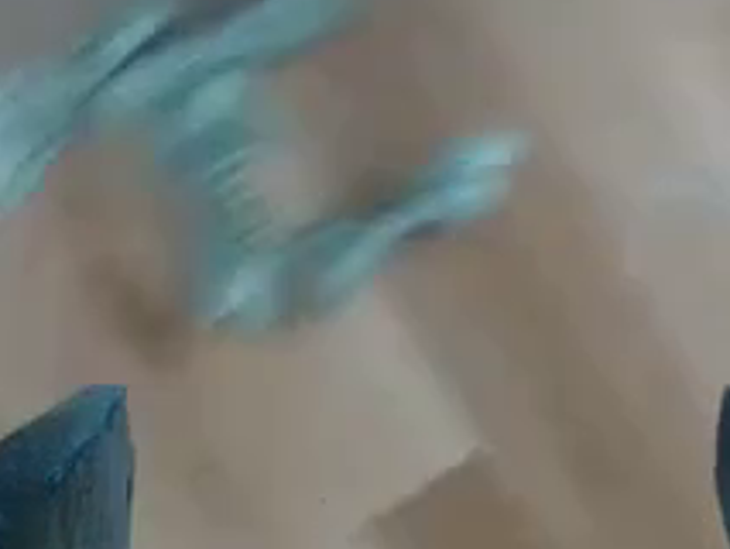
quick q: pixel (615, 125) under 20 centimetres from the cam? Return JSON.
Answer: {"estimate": false}
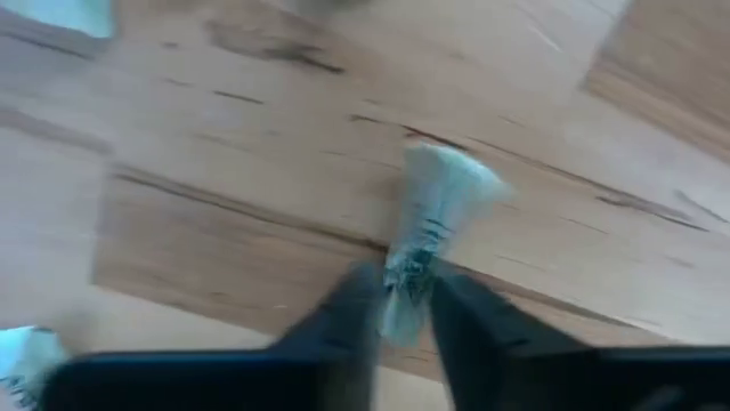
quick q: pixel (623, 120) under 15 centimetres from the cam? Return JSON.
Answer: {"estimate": true}
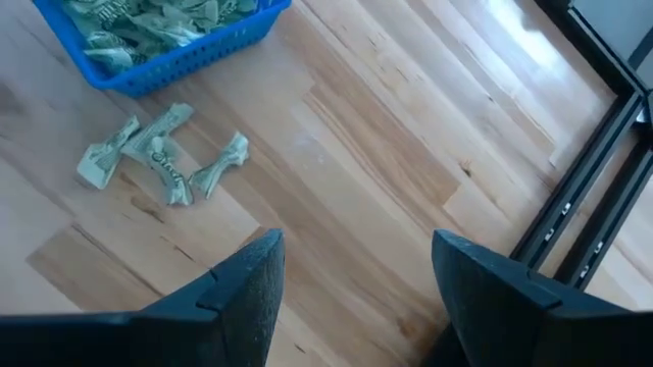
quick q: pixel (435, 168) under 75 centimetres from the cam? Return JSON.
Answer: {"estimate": true}
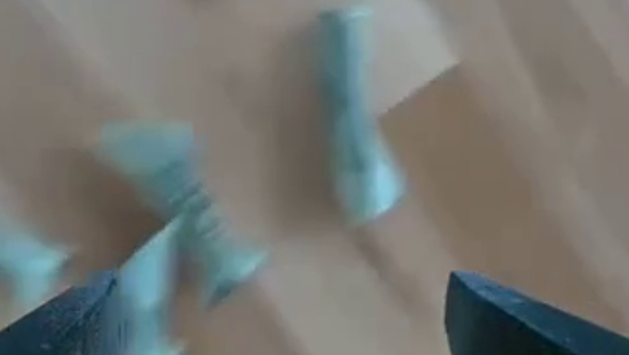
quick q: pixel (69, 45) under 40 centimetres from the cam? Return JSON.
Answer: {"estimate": true}
